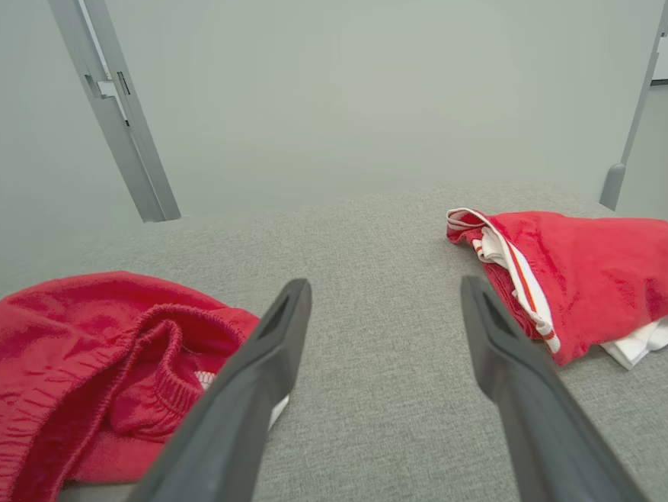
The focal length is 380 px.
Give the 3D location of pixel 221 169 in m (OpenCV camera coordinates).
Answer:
(-0.211, -0.153, 0.737)

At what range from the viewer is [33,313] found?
20.2 centimetres

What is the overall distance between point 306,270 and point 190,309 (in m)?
0.118

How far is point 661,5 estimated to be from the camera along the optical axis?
63.5 centimetres

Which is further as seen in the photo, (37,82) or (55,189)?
(55,189)

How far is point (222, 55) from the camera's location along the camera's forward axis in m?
0.637

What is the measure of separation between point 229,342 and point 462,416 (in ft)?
0.440

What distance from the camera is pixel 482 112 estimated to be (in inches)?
28.31

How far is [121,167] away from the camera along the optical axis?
71.9cm

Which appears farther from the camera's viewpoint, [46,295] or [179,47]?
[179,47]

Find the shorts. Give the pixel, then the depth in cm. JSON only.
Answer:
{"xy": [36, 352], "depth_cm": 19.3}

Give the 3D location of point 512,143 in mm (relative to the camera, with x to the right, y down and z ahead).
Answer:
(373, -226, 757)

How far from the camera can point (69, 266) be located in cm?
37.0

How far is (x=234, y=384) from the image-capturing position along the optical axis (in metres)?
0.073

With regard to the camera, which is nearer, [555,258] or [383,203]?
[555,258]

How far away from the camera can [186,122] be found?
688 millimetres

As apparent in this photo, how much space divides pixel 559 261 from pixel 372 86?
537mm

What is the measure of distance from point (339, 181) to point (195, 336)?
0.589 metres
